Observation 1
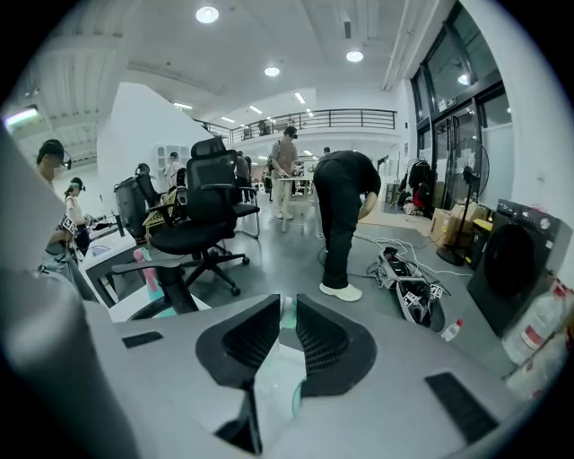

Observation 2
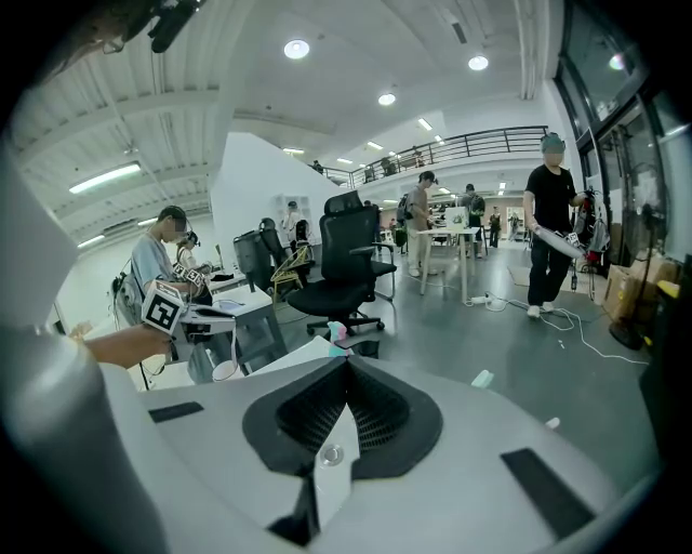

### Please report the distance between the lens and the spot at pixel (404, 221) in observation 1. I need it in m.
About 2.33 metres.

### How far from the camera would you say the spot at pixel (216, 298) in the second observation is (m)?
About 1.19 metres.

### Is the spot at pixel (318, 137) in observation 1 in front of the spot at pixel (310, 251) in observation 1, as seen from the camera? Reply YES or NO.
NO.

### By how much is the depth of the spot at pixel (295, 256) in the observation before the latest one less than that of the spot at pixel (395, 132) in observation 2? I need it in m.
3.86 metres.

